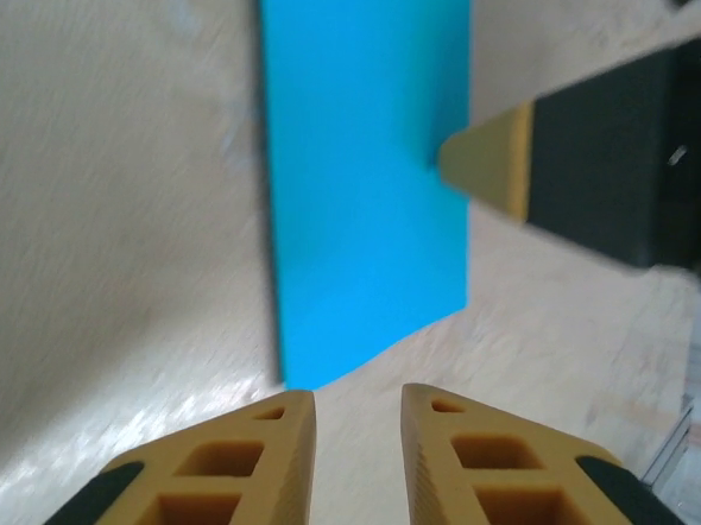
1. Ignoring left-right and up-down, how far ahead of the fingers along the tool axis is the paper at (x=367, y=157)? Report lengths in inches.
Still 3 inches.
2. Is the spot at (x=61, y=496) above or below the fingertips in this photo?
In the photo, the spot at (x=61, y=496) is below the fingertips.
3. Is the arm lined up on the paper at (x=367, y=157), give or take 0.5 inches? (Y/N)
N
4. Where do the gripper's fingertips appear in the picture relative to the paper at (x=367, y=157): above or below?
The gripper's fingertips appear below the paper at (x=367, y=157) in the picture.
